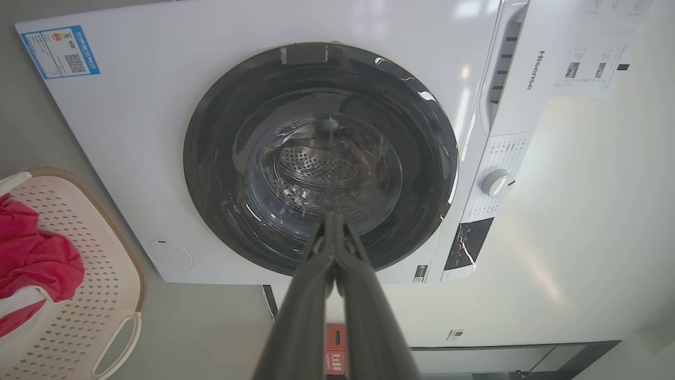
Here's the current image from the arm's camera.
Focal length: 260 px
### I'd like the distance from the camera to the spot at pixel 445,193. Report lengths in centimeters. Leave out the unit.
49.6

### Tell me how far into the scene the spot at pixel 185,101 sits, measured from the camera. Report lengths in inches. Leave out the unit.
17.0

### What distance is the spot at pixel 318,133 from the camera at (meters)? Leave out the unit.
0.492

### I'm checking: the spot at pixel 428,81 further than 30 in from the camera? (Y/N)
N

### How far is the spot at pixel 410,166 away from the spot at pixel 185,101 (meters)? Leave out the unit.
0.411

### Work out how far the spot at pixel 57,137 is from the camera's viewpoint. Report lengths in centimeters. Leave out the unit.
45.9

